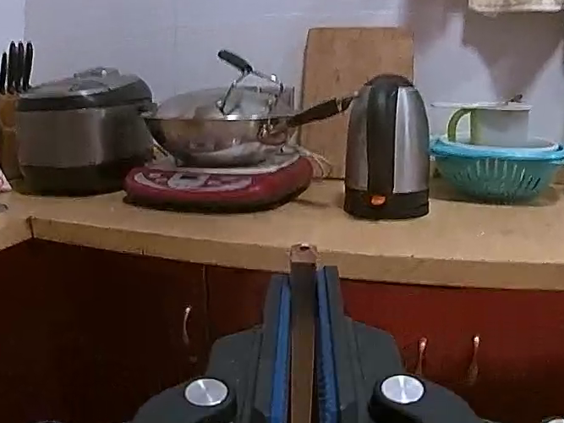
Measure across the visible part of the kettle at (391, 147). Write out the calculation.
Actual size ≈ 13.6 cm
Edge pixels: (347, 147), (428, 147)
Size in the image = 428 − 347 = 81 px
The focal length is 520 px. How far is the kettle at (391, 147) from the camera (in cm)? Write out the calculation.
Distance from the camera = focal length × actual size / size in the image = 520 × 13.6 / 81 = 87.3 cm
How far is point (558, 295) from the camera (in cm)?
62.6
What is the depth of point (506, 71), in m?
1.131
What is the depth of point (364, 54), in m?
1.181
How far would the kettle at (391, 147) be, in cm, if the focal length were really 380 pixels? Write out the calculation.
Distance from the camera = focal length × actual size / size in the image = 380 × 13.6 / 81 = 63.8 cm
